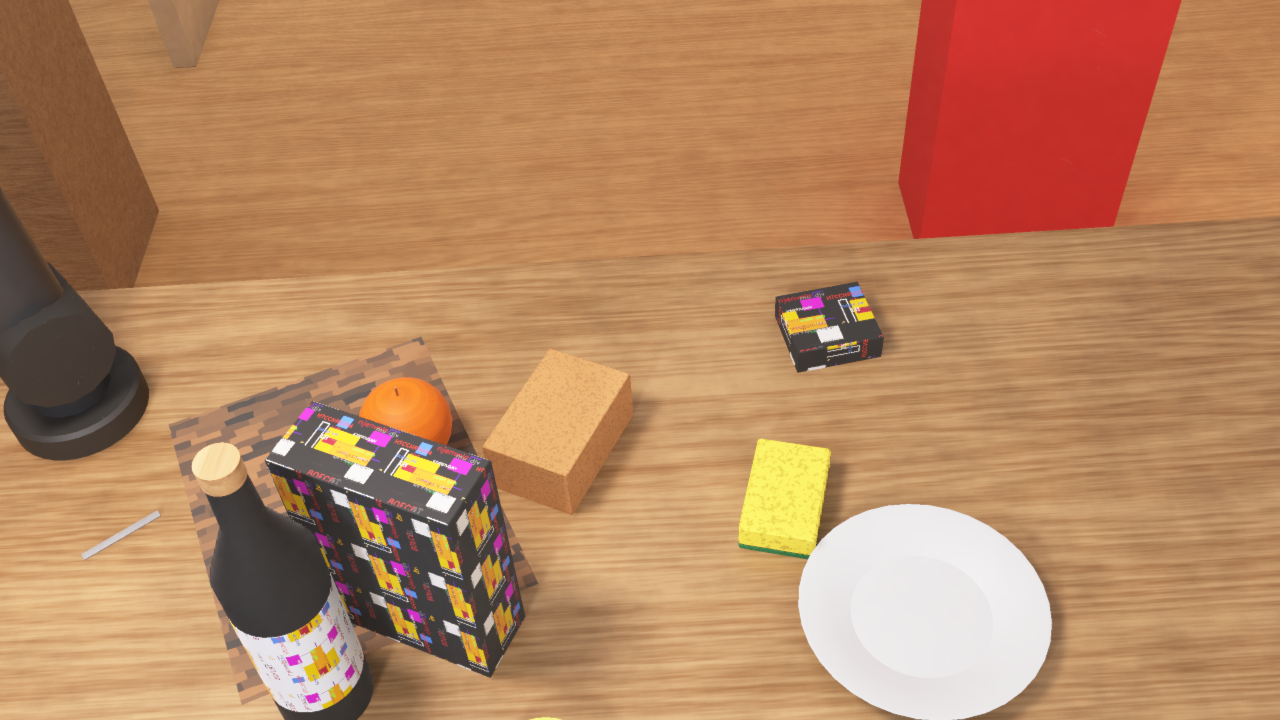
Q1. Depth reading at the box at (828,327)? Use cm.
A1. 122.4 centimetres

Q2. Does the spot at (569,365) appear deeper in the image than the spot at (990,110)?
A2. no

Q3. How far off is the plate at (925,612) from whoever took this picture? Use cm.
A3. 103.6 centimetres

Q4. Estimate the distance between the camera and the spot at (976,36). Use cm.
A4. 223.9 centimetres

